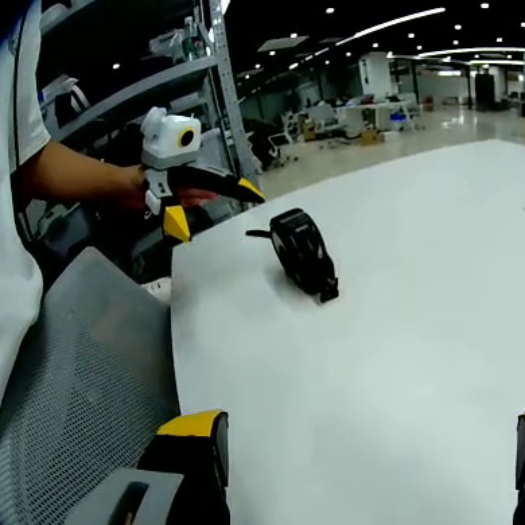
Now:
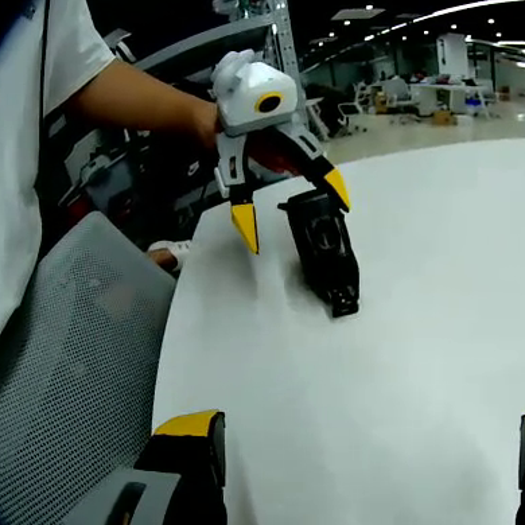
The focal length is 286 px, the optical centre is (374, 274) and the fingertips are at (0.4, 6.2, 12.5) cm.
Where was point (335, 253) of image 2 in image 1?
[315, 255]
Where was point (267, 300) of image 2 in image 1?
[260, 302]
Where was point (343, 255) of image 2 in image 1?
[321, 257]
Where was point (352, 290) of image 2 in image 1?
[331, 280]
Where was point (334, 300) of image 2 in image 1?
[319, 290]
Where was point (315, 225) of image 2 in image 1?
[299, 232]
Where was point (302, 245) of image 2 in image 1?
[285, 252]
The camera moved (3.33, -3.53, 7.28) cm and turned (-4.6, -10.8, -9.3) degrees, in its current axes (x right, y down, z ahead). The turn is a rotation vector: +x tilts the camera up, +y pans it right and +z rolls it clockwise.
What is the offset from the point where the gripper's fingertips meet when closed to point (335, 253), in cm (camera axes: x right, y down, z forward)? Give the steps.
In image 1: (315, 255)
Lens distortion: small
Without the rotation = (315, 255) rotated by (4.6, 10.8, 9.3) degrees = (375, 228)
Disparity in x = 375 - 335 = 40 px
Pixels from centre = 375 - 374 = 1 px
Depth = (focal length * move right - pixels from centre * move ahead) / disparity = (286 * 3.33 - 1 * 7.28) / 40 = (952.38 - 7.28) / 40 = 945.1 / 40 = 23.6 cm
Right of the camera = (x - centre x) * depth / focal length = (335 - 374) * 23.6 / 286 = -3.2 cm
Down from the camera = (y - centre y) * depth / focal length = (253 - 274) * 23.6 / 286 = -1.7 cm
Offset = (right, down, depth) - fingertips = (-3.2, -1.7, 23.6) - (0.4, 6.2, 12.5) = (-3.6, -7.9, 11.1) cm
Between the fingers? no
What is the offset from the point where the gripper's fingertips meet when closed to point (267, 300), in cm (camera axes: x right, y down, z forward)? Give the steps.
In image 1: (260, 302)
Lens distortion: small
Without the rotation = (260, 302) rotated by (4.6, 10.8, 9.3) degrees = (318, 265)
Disparity in x = 318 - 267 = 51 px
Pixels from centre = 318 - 374 = -56 px
Depth = (focal length * move right - pixels from centre * move ahead) / disparity = (286 * 3.33 - (-56) * 7.28) / 51 = (952.38 - (-407.68)) / 51 = 1360.06 / 51 = 26.7 cm
Right of the camera ~ -10.6 cm
Down from the camera ~ 2.6 cm
Offset = (right, down, depth) - fingertips = (-10.6, 2.6, 26.7) - (0.4, 6.2, 12.5) = (-11.0, -3.6, 14.2) cm
Between the fingers? no
